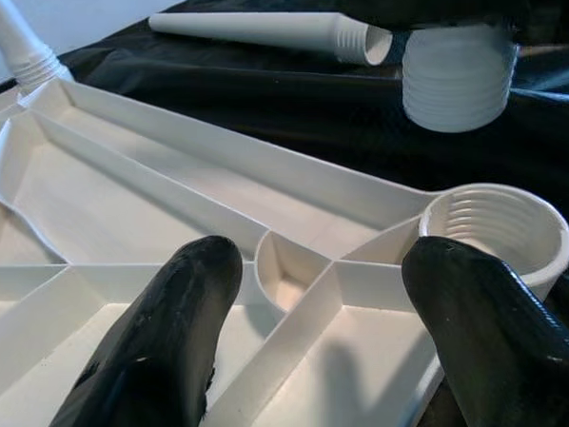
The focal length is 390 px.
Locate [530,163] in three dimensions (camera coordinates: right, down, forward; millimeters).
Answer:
(126, -26, 193)

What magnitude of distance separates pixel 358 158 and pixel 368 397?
0.148 m

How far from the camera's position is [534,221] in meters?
0.146

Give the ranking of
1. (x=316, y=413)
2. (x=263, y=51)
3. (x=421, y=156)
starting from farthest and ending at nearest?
(x=263, y=51)
(x=421, y=156)
(x=316, y=413)

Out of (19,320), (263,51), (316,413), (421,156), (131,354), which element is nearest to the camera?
(131,354)

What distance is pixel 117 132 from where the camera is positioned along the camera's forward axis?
1.055 ft

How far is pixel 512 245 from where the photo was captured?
15.4 cm

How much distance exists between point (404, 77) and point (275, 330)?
135mm

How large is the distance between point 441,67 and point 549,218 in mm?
78

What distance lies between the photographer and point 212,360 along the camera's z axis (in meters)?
0.084

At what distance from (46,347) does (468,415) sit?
0.576 feet

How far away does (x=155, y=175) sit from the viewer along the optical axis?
23.5cm

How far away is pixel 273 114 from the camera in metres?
0.289

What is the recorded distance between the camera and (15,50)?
374mm

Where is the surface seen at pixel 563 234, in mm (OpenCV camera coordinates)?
(98, 7, 132)

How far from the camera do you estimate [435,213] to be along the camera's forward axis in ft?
0.522

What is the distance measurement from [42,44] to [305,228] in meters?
0.355

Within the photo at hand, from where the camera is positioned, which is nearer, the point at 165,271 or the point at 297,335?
the point at 165,271

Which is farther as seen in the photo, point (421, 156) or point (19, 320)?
point (421, 156)

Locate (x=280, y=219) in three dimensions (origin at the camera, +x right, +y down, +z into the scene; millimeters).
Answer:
(-2, 3, 209)

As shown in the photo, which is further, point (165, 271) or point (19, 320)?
point (19, 320)

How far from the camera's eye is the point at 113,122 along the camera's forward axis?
1.095 ft

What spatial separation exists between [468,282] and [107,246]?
200 millimetres
